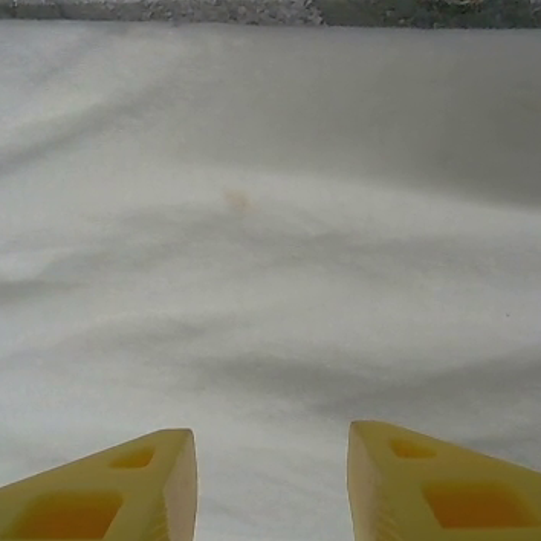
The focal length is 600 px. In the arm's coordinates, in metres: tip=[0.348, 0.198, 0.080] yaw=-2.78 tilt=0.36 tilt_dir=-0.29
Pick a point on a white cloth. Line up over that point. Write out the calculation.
White cloth: at (64, 240)
Where the gripper would land: (341, 310)
Error right in the image: about -0.080 m
Error up in the image: about 0.015 m
Image right, in the arm's axes = (cos(yaw), sin(yaw)) = (cos(-2.78), sin(-2.78)) = (-0.935, -0.354)
Image up, in the arm's axes = (-sin(yaw), cos(yaw)) = (0.354, -0.935)
Move = error right * image right + error up * image up = -0.080 * (-0.935, -0.354) + 0.015 * (0.354, -0.935) = (0.080, 0.014) m
New position = tip + move = (0.348, 0.198) + (0.080, 0.014) = (0.428, 0.212) m
Distance to move = sqrt(0.080^2 + 0.014^2) = 0.081 m
Lined up before moving (within 0.02 m)? 0.081 >= 0.02, so no
